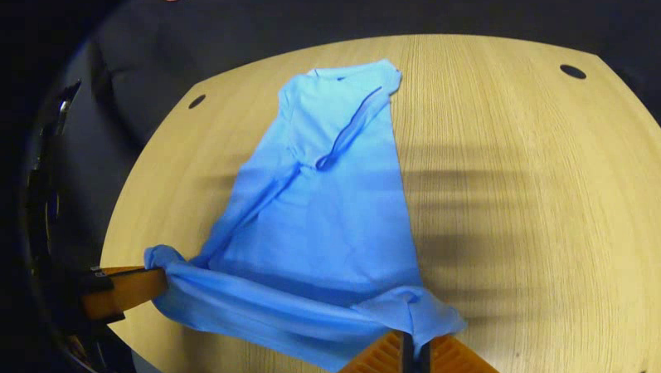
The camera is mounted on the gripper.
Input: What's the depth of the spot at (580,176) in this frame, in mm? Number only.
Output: 185
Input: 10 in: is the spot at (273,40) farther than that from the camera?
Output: Yes.
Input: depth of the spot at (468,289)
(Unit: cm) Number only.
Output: 16.8
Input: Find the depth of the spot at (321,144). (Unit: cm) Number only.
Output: 28.5
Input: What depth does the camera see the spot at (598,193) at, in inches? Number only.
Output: 6.5
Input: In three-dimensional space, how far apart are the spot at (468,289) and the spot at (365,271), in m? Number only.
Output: 0.084
